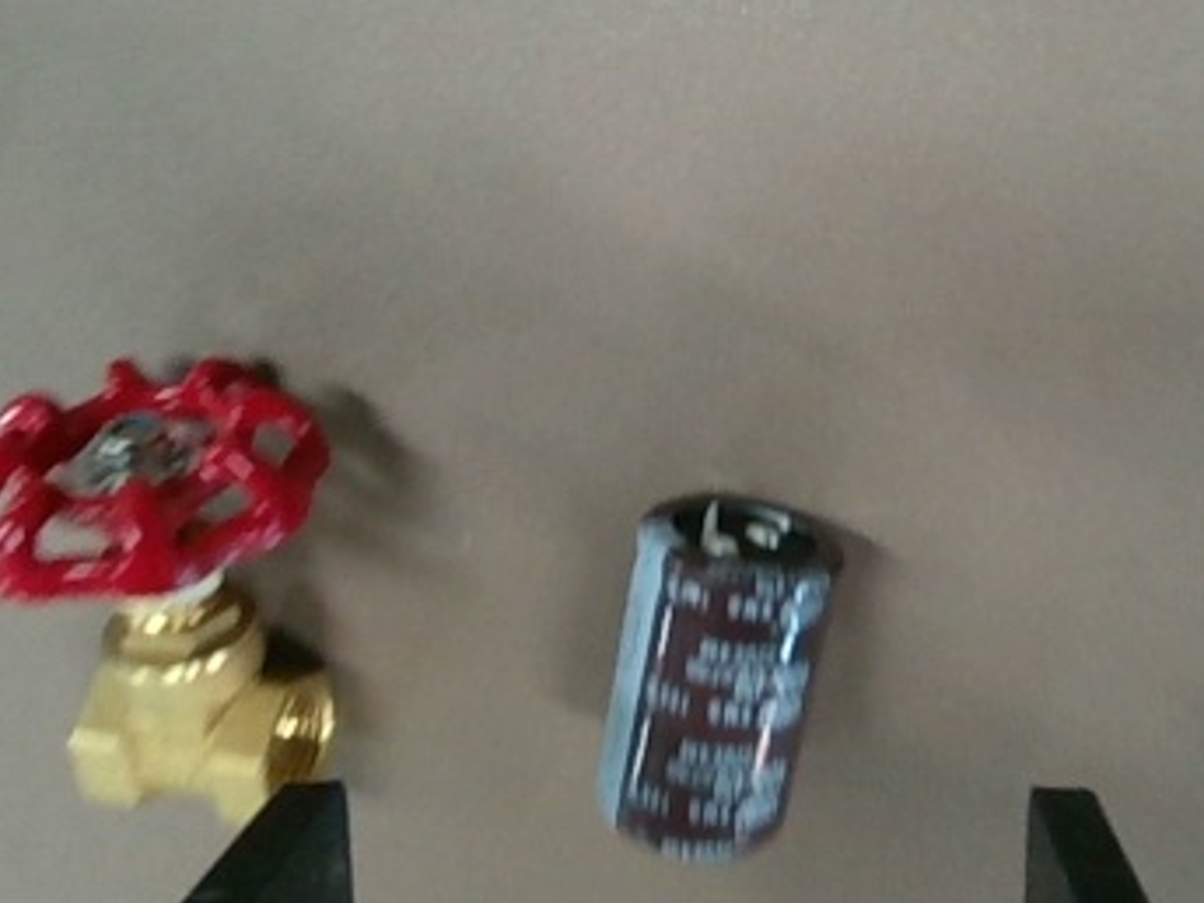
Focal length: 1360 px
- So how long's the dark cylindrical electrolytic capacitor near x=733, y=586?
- Around 53 millimeters
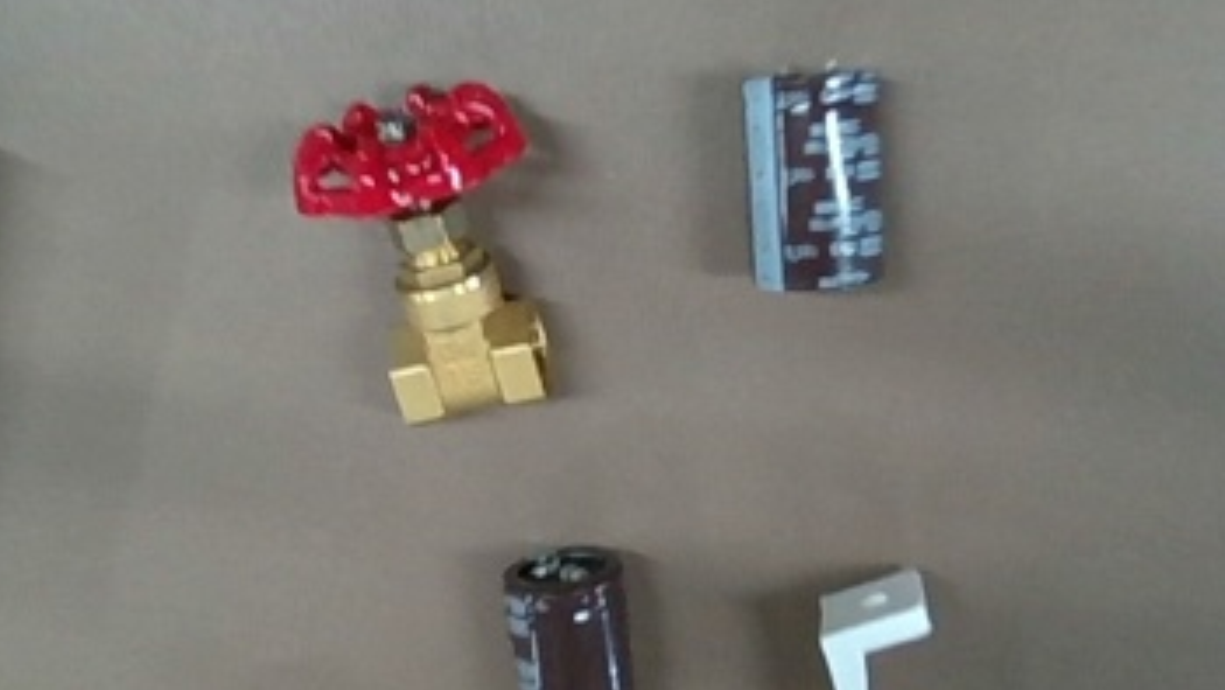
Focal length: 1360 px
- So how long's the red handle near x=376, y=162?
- Around 48 millimeters
